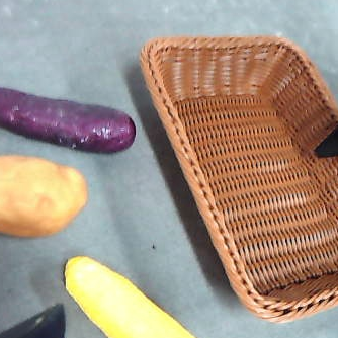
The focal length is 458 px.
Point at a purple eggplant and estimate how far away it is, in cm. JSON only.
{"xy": [51, 117], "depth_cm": 39.6}
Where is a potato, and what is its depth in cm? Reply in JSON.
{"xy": [19, 193], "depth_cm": 32.6}
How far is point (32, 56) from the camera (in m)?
0.46
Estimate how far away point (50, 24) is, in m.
0.49
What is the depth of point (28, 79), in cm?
44.7
